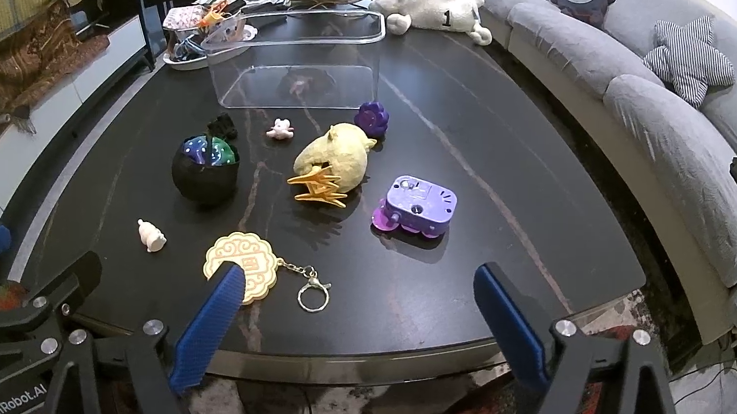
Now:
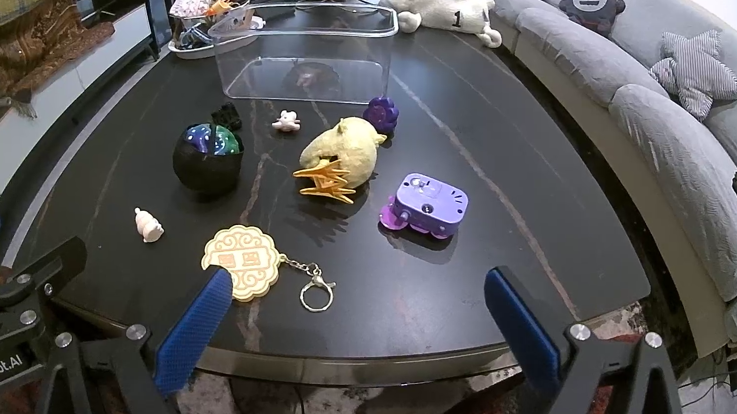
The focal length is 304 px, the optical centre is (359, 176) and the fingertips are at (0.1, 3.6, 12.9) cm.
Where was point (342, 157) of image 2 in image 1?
[333, 163]
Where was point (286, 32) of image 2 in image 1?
[277, 42]
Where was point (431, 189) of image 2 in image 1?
[421, 190]
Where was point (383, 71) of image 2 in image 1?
[373, 75]
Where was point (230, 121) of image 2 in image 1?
[226, 131]
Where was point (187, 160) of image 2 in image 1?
[185, 172]
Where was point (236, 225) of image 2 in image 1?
[235, 232]
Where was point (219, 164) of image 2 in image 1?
[216, 175]
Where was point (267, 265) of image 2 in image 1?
[265, 269]
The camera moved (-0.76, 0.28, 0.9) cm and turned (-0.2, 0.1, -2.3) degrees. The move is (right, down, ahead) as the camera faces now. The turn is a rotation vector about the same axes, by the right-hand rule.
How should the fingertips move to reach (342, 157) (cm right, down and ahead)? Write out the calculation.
Same point in image 1: (333, 163)
Lens distortion: small
With the camera's turn undone = (333, 163) rotated by (0.2, -0.1, 2.3) degrees = (333, 161)
Disparity in x = 333 - 342 = -9 px, too small to triangulate
Estimated depth ≈ 23.4 cm
Right of the camera = (x - centre x) * depth / focal length = (342 - 359) * 23.4 / 304 = -1.3 cm
Down from the camera = (y - centre y) * depth / focal length = (157 - 176) * 23.4 / 304 = -1.5 cm
From the fingertips = (right, down, depth) - fingertips = (-1.3, -1.5, 23.4) - (0.1, 3.6, 12.9) = (-1.4, -5.1, 10.5) cm
Would closing now pinch that exact spot? no
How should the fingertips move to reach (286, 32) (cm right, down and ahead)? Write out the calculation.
Same point in image 1: (277, 42)
Lens distortion: too large to triangulate
Estimated depth ≈ 29.8 cm
Right of the camera ≈ -7.9 cm
Down from the camera ≈ -15.7 cm
From the fingertips = (right, down, depth) - fingertips = (-7.9, -15.7, 29.8) - (0.1, 3.6, 12.9) = (-8.0, -19.3, 16.9) cm
Would closing now pinch that exact spot? no
